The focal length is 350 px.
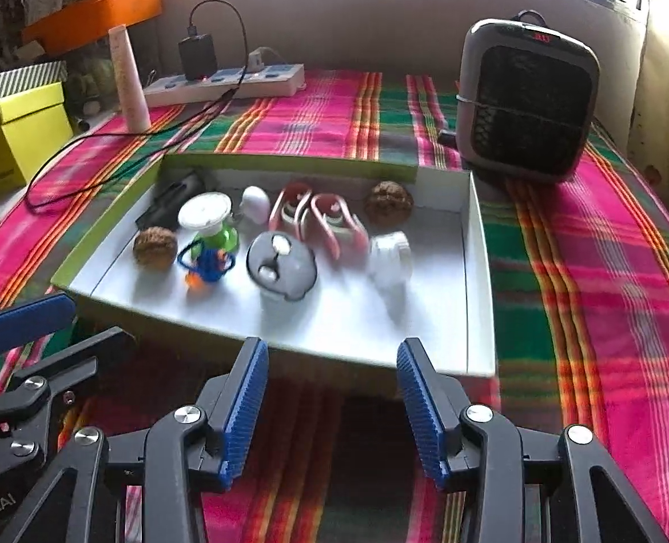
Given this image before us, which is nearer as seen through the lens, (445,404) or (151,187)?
(445,404)

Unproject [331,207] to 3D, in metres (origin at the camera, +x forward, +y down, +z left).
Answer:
(0.225, -0.041, 0.002)

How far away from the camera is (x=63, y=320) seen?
133mm

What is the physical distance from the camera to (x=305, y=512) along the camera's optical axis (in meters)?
0.12

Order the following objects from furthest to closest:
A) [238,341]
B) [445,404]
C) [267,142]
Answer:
[267,142], [238,341], [445,404]

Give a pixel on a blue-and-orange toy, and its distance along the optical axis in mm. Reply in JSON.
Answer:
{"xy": [206, 267], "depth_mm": 194}

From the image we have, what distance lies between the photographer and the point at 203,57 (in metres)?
0.41

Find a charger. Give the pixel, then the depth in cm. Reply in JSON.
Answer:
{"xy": [198, 56], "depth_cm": 40.7}

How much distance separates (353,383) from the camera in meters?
0.15

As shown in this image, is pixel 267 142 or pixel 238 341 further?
pixel 267 142

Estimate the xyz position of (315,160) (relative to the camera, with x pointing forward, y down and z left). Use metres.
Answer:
(0.237, -0.077, 0.013)

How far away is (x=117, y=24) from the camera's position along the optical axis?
38.4cm

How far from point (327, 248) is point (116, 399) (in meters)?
0.15

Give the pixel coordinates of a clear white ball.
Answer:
(389, 258)

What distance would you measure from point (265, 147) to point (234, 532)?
1.012 ft

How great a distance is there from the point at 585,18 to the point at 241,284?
0.69 meters

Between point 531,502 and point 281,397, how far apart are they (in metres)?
0.13

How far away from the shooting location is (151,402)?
0.16m

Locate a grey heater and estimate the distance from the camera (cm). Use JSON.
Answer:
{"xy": [526, 98], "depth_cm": 21.8}

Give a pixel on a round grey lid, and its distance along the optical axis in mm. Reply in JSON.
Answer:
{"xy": [282, 264], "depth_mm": 191}

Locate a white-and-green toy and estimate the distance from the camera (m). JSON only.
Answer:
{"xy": [209, 224], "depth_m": 0.195}

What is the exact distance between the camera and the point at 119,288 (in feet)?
0.67

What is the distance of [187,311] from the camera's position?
19.3 centimetres
